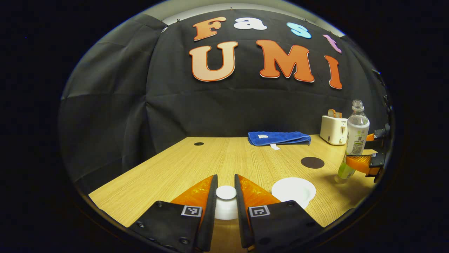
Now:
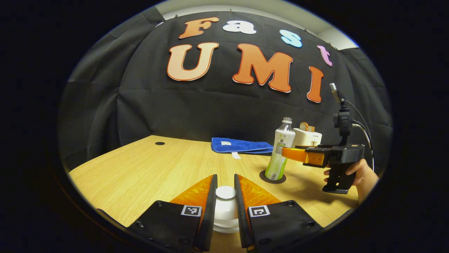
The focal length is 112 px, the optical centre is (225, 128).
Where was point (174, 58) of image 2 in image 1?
[196, 60]
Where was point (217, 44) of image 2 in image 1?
[236, 42]
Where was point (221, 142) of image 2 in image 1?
[258, 136]
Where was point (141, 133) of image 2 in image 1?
[177, 137]
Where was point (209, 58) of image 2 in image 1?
[233, 57]
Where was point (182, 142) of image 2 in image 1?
[221, 140]
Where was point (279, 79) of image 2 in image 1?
[302, 71]
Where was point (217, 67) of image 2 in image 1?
[242, 65]
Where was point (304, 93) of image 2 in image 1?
[326, 81]
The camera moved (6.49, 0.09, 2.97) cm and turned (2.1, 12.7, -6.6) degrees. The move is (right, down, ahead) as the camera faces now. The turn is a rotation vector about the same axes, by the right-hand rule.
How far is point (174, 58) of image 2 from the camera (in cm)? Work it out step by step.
In image 1: (196, 60)
Lens distortion: too large to triangulate
Depth by eye: about 50.3 cm
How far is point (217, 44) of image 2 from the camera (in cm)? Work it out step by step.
In image 1: (236, 42)
Lens distortion: too large to triangulate
Depth by eye: about 50.0 cm
